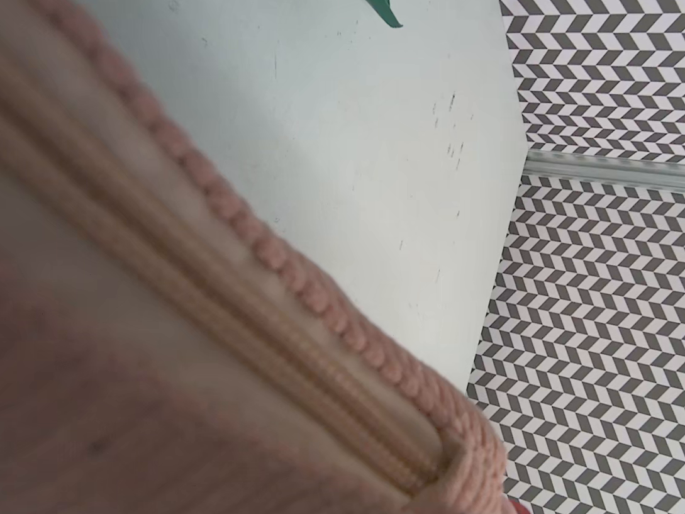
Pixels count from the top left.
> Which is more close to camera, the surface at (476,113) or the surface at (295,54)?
The surface at (295,54)
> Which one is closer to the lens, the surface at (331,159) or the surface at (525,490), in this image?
The surface at (331,159)
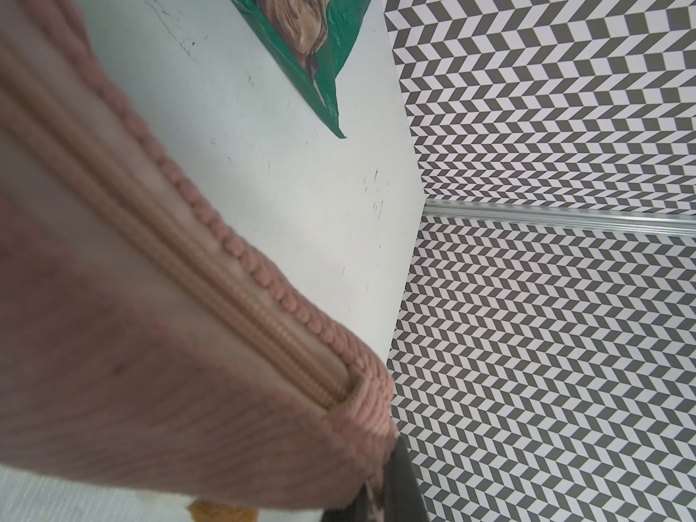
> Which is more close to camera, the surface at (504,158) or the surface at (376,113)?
The surface at (376,113)
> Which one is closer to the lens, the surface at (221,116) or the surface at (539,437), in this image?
The surface at (221,116)
